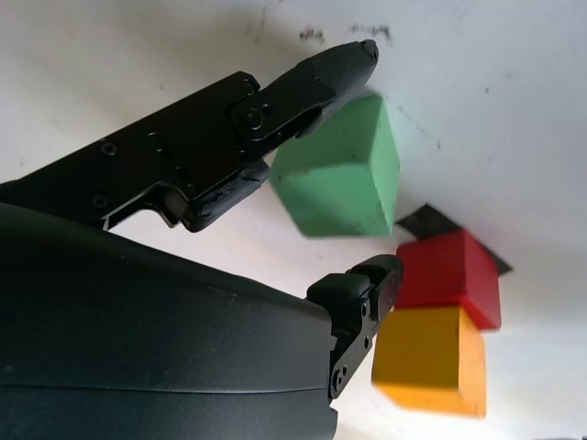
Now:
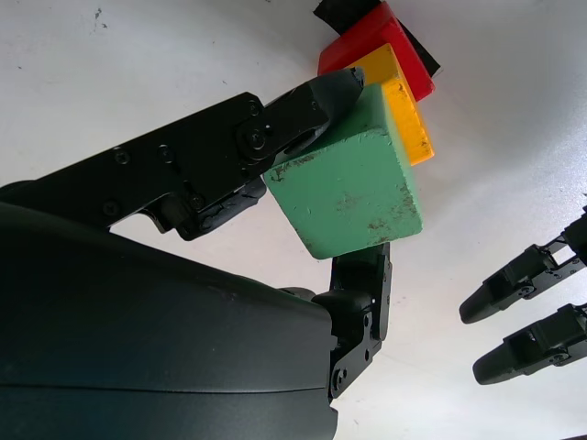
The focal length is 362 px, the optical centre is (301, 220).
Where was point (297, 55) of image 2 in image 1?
[374, 243]
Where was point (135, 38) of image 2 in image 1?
[229, 217]
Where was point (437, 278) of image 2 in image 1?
[490, 378]
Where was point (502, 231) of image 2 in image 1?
[561, 365]
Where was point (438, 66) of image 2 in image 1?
[509, 268]
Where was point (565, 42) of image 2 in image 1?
out of view
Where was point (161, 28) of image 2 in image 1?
[252, 215]
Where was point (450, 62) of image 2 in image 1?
[525, 267]
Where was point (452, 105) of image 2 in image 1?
[522, 290]
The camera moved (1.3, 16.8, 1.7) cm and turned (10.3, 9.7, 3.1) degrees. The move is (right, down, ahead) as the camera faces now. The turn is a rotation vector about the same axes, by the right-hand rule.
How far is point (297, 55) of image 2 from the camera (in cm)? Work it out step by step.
Same point in image 1: (374, 243)
Lens distortion: small
Without the rotation = (374, 243) rotated by (-10.3, -9.7, -3.1) degrees = (316, 306)
Disparity in y = 306 - 55 = 251 px
Pixels from centre = 306 - 220 = 86 px
Depth = (focal length · move down - pixels from centre · move ahead) / disparity = (362 · 16.8 - 86 · 1.7) / 251 = (6081.6 - 146.2) / 251 = 5935.4 / 251 = 23.6 cm
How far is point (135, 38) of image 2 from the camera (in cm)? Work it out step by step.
Same point in image 1: (229, 217)
Lens distortion: small
Without the rotation = (229, 217) rotated by (-10.3, -9.7, -3.1) degrees = (162, 290)
Disparity in y = 290 - 38 = 252 px
Pixels from centre = 290 - 220 = 70 px
Depth = (focal length · move down - pixels from centre · move ahead) / disparity = (362 · 16.8 - 70 · 1.7) / 252 = (6081.6 - 119) / 252 = 5962.6 / 252 = 23.7 cm
